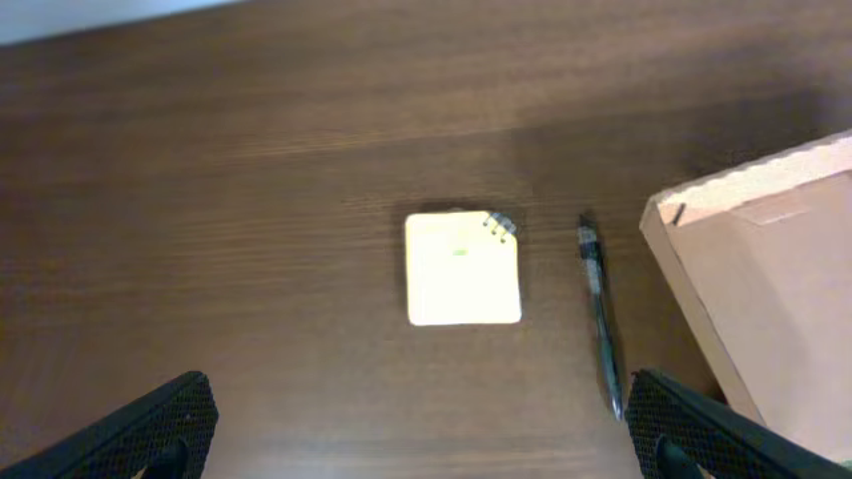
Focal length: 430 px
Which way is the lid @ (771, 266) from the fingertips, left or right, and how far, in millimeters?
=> right 187
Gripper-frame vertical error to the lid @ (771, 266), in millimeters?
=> down 42
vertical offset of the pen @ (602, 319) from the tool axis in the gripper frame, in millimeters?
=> down 117
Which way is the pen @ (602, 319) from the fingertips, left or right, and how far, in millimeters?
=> right 127
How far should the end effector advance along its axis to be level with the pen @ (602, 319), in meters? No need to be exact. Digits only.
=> 0.18
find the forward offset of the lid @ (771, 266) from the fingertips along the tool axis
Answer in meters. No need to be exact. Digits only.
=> 0.13
